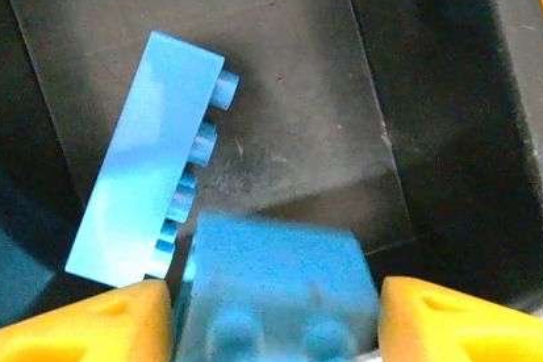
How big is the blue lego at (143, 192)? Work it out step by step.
True size: about 6.2 cm
Edges: (109, 283), (198, 48)
Size in pixels = sqrt((198 - 109)^2 + (283 - 48)^2) = 251 px
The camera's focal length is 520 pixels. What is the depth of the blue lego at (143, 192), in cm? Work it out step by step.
Distance = focal length * true size / size in pixels = 520 * 6.2 / 251 = 12.8 cm
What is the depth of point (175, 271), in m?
0.161
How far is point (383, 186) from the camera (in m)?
0.167
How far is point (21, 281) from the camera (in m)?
0.108
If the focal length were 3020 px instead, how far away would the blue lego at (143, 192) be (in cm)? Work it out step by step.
Distance = focal length * true size / size in pixels = 3020 * 6.2 / 251 = 74.6 cm
